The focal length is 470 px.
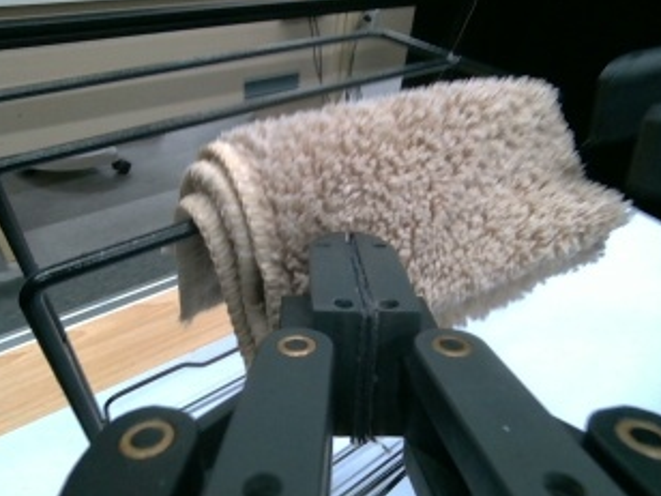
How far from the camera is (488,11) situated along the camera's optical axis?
1.37m

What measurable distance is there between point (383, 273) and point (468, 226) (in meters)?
0.06

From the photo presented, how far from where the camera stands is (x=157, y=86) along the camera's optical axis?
1288 mm

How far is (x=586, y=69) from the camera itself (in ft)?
4.35

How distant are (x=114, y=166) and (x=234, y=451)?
1822 millimetres

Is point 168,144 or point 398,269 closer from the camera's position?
point 398,269

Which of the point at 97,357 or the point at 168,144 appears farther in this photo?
the point at 168,144

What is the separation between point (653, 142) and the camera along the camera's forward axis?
13.0cm

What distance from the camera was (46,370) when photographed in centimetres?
38.5

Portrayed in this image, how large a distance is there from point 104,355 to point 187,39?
43.95 inches

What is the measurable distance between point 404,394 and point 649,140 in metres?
0.10

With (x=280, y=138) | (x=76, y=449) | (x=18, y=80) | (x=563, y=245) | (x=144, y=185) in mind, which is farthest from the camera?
(x=144, y=185)

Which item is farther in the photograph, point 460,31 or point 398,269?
point 460,31

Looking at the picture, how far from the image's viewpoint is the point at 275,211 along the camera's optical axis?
0.12m

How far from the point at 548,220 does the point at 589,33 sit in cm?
142.7

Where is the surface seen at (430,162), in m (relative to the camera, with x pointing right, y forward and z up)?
(0.029, 0.137, 0.025)

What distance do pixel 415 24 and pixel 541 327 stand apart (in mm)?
1195

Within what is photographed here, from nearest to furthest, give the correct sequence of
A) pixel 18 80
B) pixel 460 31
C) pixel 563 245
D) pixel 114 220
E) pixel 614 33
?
1. pixel 563 245
2. pixel 18 80
3. pixel 614 33
4. pixel 460 31
5. pixel 114 220

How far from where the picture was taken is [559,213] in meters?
0.15

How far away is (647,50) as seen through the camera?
1191mm

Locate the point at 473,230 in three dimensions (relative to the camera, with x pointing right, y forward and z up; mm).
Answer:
(42, 140, 5)

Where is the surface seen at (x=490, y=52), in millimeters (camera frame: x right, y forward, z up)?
(490, 1460, 602)

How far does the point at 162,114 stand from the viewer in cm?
133.7
